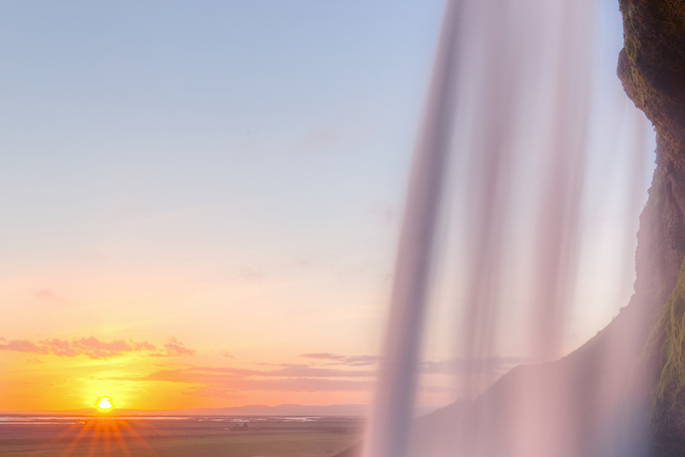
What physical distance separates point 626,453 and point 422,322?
37.2ft

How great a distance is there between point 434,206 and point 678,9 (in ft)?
53.6

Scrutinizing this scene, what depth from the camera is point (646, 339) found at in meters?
34.5

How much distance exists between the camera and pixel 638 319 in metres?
38.2

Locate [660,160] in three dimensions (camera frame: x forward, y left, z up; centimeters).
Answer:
(3368, -1546, 318)

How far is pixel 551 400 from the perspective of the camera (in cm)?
3840

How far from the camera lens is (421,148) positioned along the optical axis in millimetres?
32838

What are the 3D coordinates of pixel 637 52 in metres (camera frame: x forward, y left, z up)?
(19.75, -8.32, 4.87)

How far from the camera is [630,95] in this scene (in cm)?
2516

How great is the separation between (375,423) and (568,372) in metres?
13.5

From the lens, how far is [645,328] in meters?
36.9

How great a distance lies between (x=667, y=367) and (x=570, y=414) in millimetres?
8189

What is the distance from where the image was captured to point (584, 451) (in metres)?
34.2

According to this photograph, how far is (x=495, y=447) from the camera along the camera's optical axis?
36.5 meters

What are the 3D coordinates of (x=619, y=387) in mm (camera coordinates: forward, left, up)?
(35195, -14341, -8272)

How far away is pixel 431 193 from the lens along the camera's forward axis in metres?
32.5
